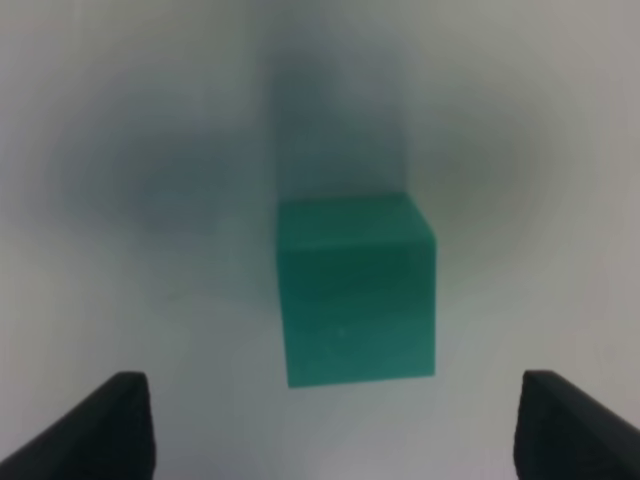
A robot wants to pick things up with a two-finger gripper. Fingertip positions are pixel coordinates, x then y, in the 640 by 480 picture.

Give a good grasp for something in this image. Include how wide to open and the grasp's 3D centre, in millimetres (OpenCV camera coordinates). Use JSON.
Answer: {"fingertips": [[246, 279], [452, 268]], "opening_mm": 62, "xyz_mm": [7, 9, 182]}

